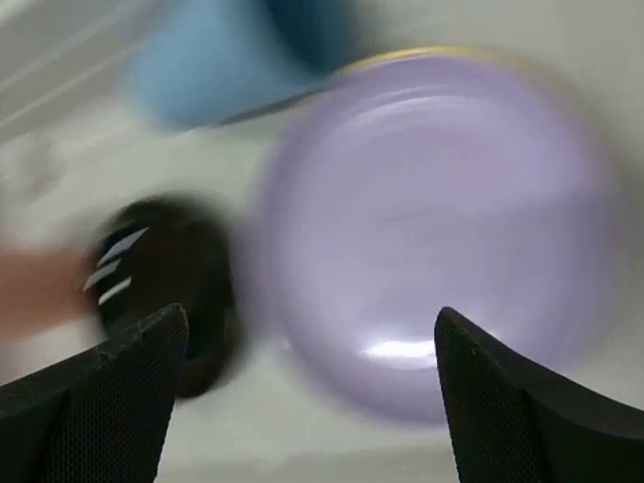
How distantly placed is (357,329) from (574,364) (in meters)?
0.13

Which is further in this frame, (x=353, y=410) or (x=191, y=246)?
(x=191, y=246)

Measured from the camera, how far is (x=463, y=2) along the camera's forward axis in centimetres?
31.0

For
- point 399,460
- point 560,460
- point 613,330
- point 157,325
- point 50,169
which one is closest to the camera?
point 560,460

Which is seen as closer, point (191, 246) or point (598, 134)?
point (598, 134)

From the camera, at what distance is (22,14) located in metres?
0.33

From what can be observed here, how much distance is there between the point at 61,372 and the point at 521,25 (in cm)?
29.2

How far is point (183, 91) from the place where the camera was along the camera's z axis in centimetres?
33.3

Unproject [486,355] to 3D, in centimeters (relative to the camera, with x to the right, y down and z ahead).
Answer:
(3.3, 2.3, 10.5)

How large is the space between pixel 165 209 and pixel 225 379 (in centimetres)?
13.3

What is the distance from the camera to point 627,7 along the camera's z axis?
0.871 ft

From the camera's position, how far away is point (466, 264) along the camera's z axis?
307 mm

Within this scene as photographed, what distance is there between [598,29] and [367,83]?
13.2cm

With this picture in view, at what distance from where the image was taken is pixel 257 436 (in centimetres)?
37.4

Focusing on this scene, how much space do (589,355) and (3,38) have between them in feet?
1.33

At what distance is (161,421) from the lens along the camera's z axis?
0.427 feet

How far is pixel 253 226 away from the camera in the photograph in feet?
1.24

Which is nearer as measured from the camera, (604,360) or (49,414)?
(49,414)

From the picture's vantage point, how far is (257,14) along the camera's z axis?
10.94 inches

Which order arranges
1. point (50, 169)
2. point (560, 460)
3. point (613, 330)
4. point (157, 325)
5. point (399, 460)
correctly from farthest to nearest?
point (50, 169), point (399, 460), point (613, 330), point (157, 325), point (560, 460)

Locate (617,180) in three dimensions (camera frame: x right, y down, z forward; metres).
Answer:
(0.152, -0.031, 0.270)

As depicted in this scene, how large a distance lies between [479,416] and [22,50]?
385 millimetres

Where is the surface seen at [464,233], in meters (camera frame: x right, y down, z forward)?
(0.083, -0.005, 0.307)
